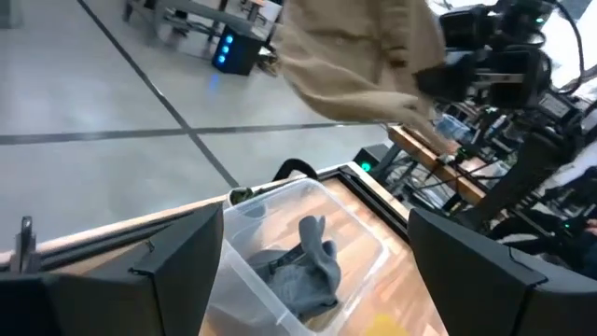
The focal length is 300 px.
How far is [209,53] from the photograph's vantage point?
4.152 m

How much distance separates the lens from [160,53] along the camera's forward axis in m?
3.400

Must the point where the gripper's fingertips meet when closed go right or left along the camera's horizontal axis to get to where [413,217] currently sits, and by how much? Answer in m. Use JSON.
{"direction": "right", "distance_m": 0.029}

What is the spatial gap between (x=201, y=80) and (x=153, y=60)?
0.511m

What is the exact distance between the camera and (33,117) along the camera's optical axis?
178.5 centimetres

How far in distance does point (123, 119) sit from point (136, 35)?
73.31 inches

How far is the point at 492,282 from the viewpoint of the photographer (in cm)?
6.9

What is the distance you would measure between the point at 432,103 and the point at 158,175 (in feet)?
6.155

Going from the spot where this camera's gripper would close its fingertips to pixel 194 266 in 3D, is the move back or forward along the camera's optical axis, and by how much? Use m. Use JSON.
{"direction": "back", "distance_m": 0.030}

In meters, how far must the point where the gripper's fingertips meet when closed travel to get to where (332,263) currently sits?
0.293

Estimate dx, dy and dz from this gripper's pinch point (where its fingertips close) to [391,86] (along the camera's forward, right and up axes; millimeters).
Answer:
(225, 90, 113)

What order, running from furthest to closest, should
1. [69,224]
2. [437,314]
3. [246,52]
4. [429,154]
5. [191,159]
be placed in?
1. [246,52]
2. [191,159]
3. [429,154]
4. [69,224]
5. [437,314]

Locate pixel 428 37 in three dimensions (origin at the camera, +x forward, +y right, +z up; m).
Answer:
(0.326, 0.139, 0.145)

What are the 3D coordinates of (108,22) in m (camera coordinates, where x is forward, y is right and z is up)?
(3.333, -2.143, 1.650)

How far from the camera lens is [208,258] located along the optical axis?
0.089m

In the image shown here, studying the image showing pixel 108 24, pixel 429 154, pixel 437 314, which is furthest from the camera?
pixel 108 24

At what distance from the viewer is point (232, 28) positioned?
3.819 meters

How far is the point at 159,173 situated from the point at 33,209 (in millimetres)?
673

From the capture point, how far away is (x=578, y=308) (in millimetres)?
51

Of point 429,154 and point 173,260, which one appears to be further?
point 429,154

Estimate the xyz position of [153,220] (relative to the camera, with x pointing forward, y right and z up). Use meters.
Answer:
(0.485, -0.238, -0.080)

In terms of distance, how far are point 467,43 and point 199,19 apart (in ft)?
15.290

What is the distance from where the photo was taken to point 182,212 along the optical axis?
0.526 meters

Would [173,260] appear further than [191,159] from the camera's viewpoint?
No

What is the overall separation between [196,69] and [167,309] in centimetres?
387.3

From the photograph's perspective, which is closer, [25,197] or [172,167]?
[25,197]

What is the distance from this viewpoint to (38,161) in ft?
5.126
